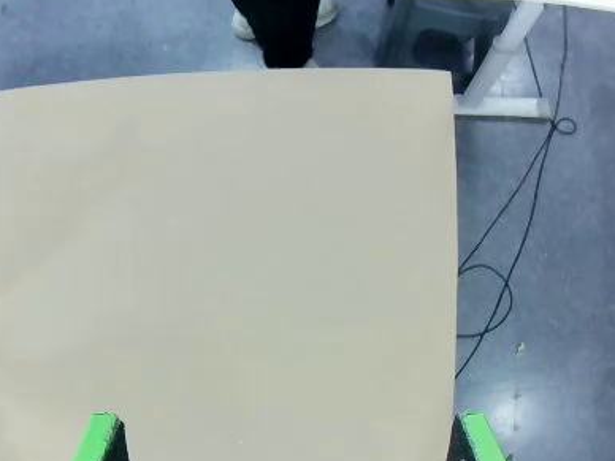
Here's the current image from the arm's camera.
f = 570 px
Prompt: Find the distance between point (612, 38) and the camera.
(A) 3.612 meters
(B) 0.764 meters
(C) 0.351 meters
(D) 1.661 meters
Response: D

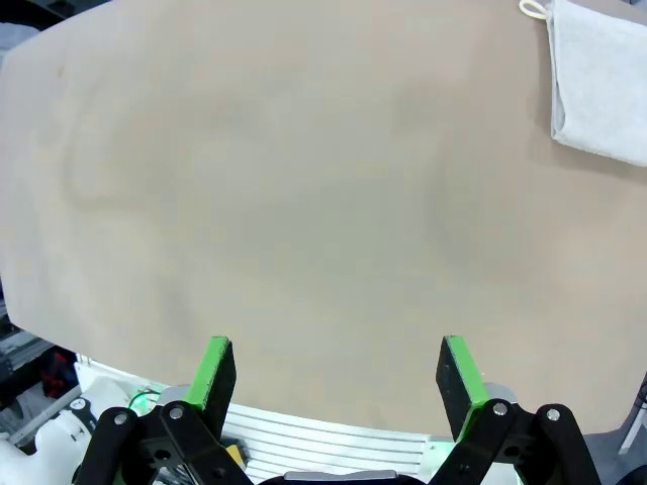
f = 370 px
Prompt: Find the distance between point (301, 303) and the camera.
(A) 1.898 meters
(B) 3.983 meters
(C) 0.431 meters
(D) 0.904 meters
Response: C

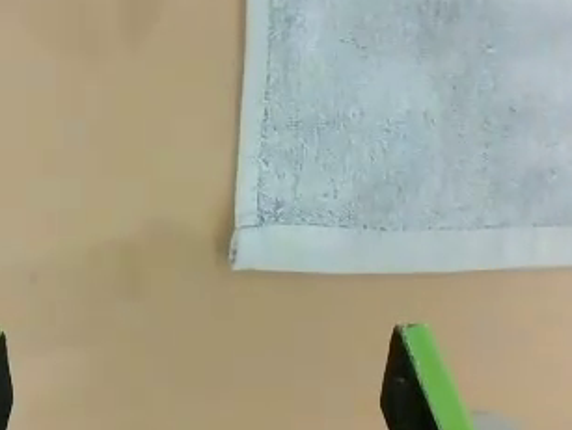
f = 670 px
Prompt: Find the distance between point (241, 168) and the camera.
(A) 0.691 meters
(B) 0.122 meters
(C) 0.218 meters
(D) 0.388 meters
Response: C

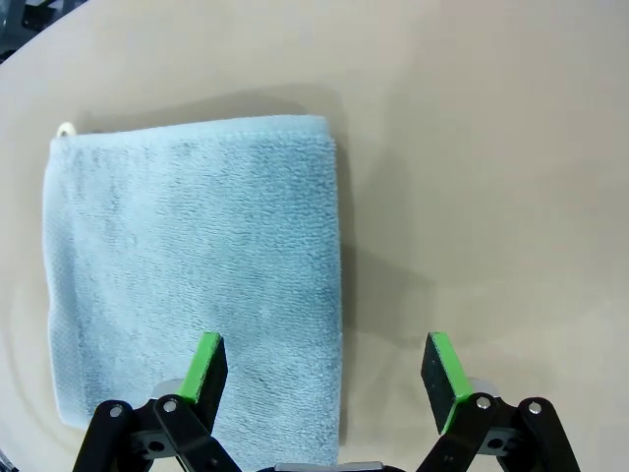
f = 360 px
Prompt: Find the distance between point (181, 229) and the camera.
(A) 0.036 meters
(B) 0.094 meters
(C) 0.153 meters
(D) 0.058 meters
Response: C

